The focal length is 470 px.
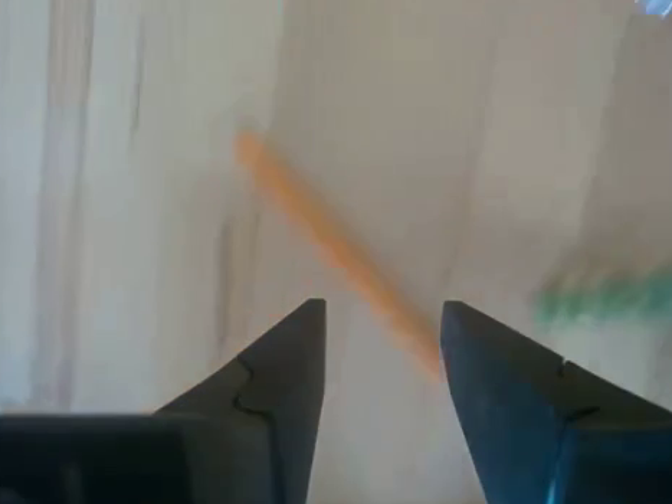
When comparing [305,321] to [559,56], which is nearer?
[305,321]

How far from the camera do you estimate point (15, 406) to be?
0.241 meters

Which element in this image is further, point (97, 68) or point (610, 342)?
point (97, 68)

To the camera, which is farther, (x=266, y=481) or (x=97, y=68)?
(x=97, y=68)

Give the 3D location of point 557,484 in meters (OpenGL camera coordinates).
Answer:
(0.029, -0.030, -0.060)

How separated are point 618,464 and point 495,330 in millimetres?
39

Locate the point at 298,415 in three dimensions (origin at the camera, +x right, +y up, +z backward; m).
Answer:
(-0.006, -0.025, -0.071)

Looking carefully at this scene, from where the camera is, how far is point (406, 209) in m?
0.200

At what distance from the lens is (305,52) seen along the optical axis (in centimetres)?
20.4

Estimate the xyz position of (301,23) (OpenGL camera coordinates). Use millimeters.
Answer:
(-15, 99, -203)

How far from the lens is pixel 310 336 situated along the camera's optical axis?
0.271ft

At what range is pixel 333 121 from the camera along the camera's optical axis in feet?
0.667

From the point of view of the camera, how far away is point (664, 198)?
0.182 metres

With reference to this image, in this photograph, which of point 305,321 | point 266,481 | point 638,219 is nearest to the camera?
point 266,481

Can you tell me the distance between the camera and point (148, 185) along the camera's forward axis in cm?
22.0

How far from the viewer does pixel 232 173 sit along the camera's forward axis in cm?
21.2

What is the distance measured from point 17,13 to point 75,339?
16.0 cm

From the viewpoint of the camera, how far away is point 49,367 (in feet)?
0.773

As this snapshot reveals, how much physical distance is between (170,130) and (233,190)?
0.137 feet

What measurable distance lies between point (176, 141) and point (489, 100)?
0.460 ft

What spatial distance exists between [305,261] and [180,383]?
86 mm

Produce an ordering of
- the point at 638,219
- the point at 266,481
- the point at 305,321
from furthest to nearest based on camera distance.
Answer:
1. the point at 638,219
2. the point at 305,321
3. the point at 266,481

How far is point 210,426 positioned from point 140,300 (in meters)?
0.206
